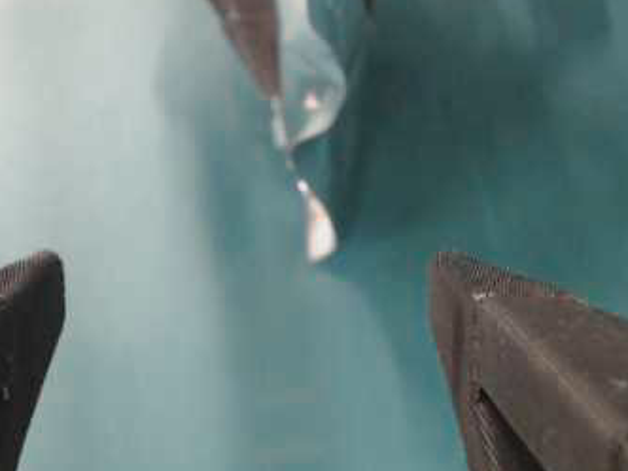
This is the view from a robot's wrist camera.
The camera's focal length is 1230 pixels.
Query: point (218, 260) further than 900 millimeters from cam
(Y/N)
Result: N
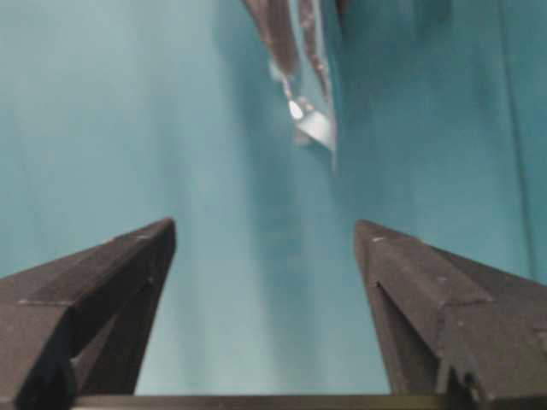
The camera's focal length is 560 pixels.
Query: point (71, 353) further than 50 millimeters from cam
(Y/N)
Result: Y
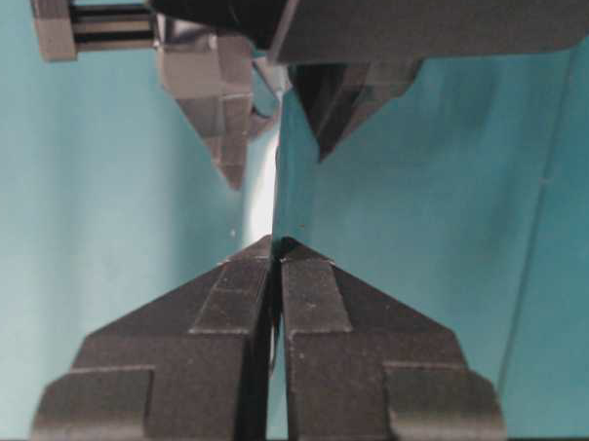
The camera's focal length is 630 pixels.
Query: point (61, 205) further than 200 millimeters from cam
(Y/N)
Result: Y
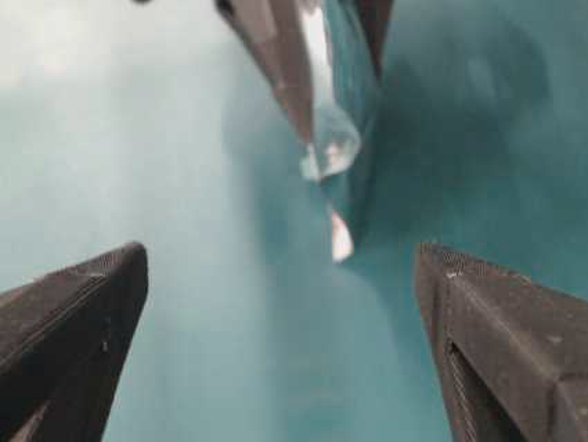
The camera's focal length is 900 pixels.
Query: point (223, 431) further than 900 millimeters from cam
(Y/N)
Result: N
